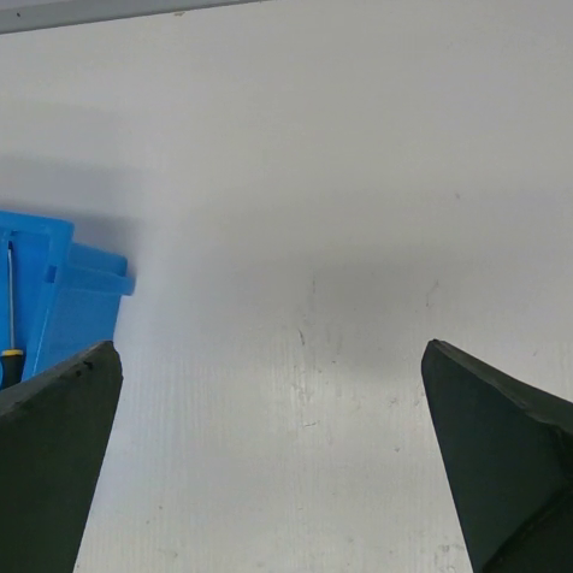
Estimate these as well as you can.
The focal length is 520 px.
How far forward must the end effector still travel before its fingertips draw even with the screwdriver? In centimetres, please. 15.6
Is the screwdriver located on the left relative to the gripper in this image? yes
